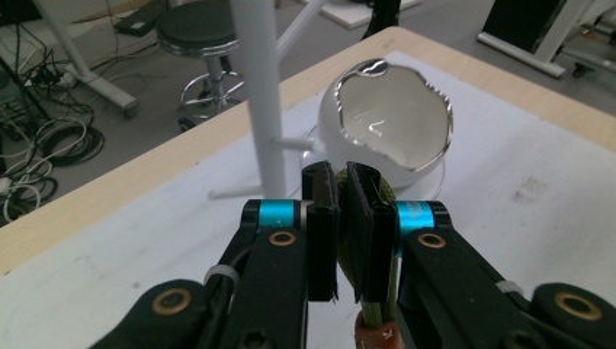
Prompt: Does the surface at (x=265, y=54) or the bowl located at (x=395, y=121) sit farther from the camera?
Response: bowl located at (x=395, y=121)

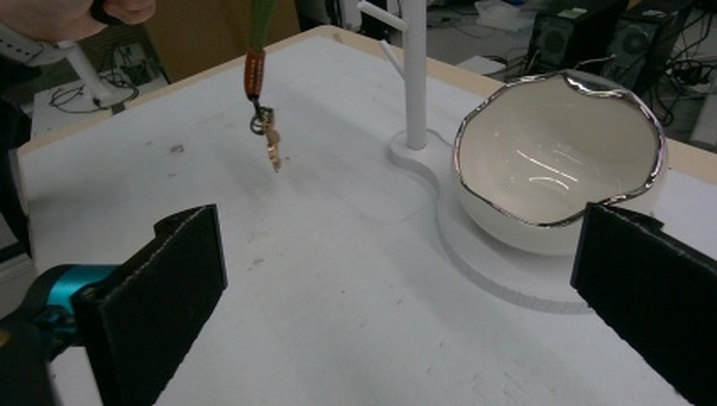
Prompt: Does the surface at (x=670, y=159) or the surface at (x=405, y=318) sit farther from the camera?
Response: surface at (x=670, y=159)

